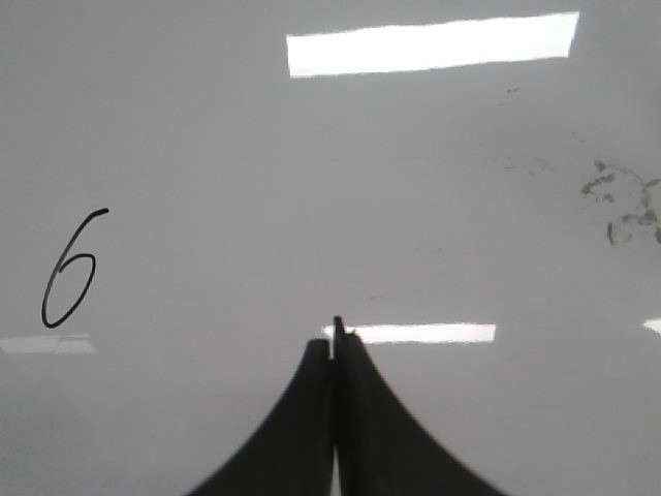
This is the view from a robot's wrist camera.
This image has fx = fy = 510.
Q: Please determine how far apart the surface at <439, 363> and the surface at <364, 104> are.
A: Roughly 0.188 meters.
Q: What's the distance between the surface at <612, 326> and the surface at <640, 193>?
A: Approximately 0.090 meters.
Q: The surface at <612, 326> and the surface at <192, 59>: which of them is farther from the lens?
A: I think the surface at <192, 59>.
Q: distance from camera to the surface at <416, 445>?
A: 0.072 meters from the camera.
Q: Along the viewing direction, how far away is the surface at <376, 229>?
A: 0.348 meters, roughly.
Q: What's the depth to the surface at <439, 363>?
A: That's 0.323 meters.
